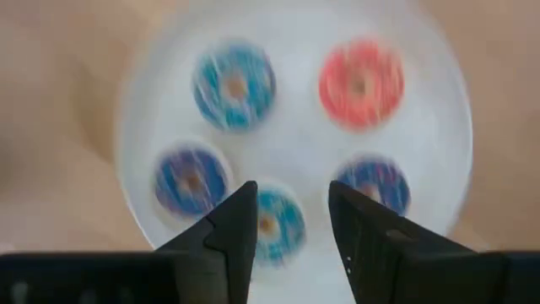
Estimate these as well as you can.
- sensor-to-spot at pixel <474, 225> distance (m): 0.175
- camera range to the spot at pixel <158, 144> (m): 0.158
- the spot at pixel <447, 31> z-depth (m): 0.158
